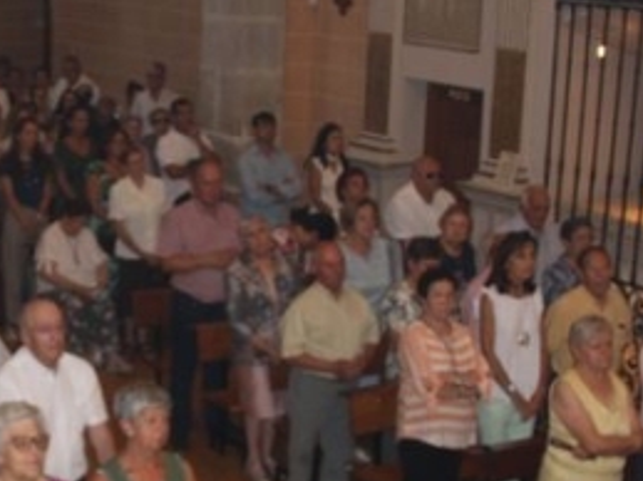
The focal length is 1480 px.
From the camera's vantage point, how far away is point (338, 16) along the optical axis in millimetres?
12489

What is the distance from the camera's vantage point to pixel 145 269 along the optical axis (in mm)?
9622

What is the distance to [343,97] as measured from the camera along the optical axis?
41.2 feet

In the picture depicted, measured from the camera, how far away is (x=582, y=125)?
10228 mm

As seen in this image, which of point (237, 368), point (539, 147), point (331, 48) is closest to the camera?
point (237, 368)

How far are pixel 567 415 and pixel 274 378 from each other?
229 centimetres

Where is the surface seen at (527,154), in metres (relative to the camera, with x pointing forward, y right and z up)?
(10.63, 1.44, 0.61)

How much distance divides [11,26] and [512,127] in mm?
9178

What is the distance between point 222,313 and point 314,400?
1.36 metres

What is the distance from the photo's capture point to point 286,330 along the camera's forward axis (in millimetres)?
7451

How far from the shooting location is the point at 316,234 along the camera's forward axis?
8089 mm

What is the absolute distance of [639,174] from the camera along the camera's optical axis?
10.5 m

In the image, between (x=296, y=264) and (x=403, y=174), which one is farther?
(x=403, y=174)

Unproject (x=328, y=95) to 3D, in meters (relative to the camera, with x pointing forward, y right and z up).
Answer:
(12.70, 0.06, 1.24)

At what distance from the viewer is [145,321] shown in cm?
910

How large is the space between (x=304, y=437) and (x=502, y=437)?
1048 millimetres

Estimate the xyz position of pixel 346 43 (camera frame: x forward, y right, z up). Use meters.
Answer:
(12.46, 0.20, 1.65)

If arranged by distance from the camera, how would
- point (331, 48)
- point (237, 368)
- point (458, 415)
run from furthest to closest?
1. point (331, 48)
2. point (237, 368)
3. point (458, 415)

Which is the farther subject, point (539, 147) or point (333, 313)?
point (539, 147)

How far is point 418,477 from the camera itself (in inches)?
277

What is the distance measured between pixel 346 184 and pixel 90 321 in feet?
5.84

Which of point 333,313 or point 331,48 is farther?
point 331,48

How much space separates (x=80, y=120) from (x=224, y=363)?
7.62 ft
